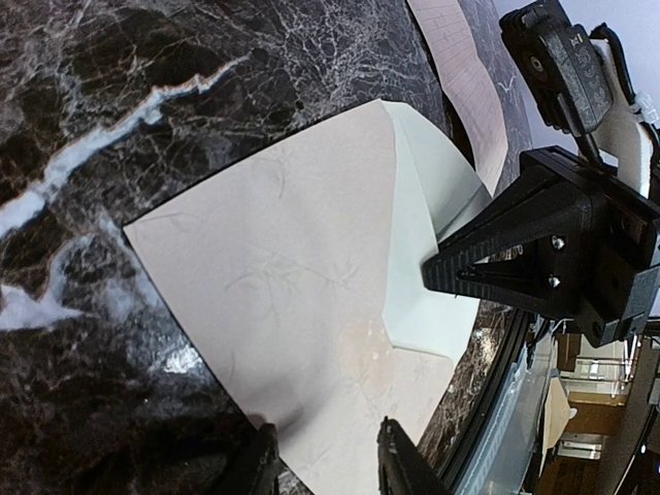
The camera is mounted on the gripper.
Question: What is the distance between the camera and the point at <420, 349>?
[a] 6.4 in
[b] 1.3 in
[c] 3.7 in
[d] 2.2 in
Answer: a

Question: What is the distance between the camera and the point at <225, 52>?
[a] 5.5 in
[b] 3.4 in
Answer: b

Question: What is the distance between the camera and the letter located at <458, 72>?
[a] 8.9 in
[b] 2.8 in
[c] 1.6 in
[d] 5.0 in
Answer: a

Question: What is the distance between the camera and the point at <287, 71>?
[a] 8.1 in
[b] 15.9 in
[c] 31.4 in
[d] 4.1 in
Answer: d

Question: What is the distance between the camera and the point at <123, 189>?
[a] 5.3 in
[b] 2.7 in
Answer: b

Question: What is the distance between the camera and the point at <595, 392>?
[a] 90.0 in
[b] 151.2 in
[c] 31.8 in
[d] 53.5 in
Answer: b

